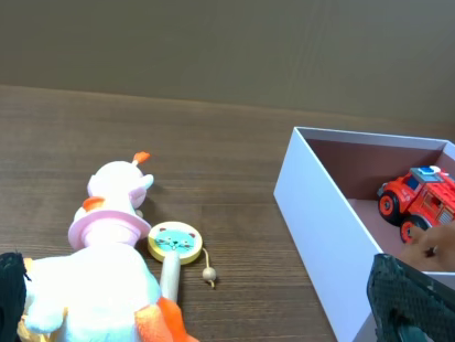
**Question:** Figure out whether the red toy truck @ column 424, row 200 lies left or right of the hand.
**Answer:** Going by the photo, right.

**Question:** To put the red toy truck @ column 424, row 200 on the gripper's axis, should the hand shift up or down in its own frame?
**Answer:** Move the gripper down.

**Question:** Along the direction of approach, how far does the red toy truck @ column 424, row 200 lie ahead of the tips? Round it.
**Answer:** Roughly 23 centimetres ahead of the tips.

